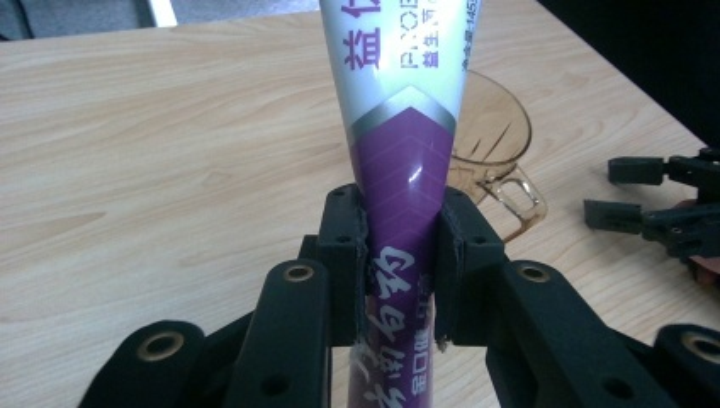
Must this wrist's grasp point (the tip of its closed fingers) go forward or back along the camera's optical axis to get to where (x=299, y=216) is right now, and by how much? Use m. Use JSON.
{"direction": "forward", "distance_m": 0.154}

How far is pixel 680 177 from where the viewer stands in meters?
0.30

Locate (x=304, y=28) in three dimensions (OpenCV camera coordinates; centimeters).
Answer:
(-5.9, -18.8, 39.1)

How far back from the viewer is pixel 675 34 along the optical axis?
1003 mm

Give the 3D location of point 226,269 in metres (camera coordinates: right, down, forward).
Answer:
(-0.085, 0.042, 0.235)

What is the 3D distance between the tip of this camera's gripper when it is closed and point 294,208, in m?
0.17

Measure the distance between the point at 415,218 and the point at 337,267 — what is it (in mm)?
23

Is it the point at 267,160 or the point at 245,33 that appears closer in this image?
the point at 267,160

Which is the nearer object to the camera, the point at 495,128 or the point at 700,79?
the point at 495,128

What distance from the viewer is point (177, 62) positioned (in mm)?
330

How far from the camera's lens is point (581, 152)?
36.3 centimetres

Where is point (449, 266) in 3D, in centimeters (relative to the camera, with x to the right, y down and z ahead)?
(2.0, 1.4, 8.3)

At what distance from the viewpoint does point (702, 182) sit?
288mm

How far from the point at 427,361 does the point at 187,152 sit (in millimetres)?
247

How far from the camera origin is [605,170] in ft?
1.16

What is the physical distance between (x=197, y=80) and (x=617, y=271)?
1.260 feet

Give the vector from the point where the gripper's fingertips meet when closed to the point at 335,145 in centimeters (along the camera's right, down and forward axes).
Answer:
(-3.1, -5.1, 19.7)

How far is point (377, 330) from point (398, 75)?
0.206ft

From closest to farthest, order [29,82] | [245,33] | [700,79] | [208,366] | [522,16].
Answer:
[208,366], [29,82], [245,33], [522,16], [700,79]

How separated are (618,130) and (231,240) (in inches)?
15.98

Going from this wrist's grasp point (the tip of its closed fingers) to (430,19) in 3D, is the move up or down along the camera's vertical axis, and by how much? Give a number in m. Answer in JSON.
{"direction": "up", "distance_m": 0.039}

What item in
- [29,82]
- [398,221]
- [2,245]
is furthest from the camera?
[29,82]

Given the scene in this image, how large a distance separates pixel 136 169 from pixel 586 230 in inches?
14.07

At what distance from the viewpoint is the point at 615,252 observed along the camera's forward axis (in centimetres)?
30.1

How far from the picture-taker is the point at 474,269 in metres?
0.08

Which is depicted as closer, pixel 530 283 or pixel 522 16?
pixel 530 283

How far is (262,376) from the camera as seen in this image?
50 millimetres
